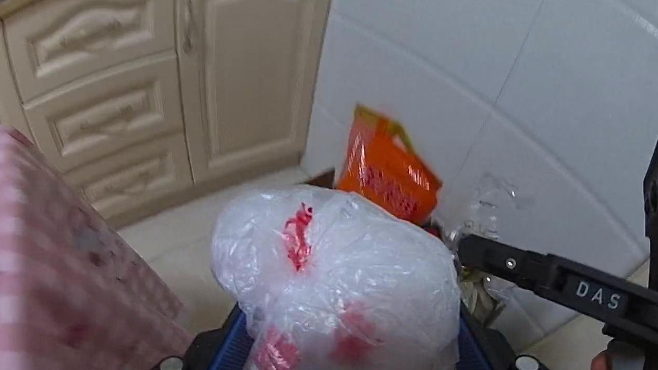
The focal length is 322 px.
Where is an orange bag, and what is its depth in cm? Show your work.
Pixel: (387, 172)
Edge pixels: (347, 145), (440, 190)
Apparent span = sqrt((440 - 347)**2 + (190 - 145)**2) = 103 px
True span ~ 25.3 cm
Depth = focal length * true span / apparent span = 322 * 25.3 / 103 = 79.1 cm
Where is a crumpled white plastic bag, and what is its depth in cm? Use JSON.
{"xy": [340, 292], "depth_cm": 10.4}
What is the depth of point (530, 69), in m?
0.433
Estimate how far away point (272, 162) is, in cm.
109.5
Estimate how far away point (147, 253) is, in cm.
84.3
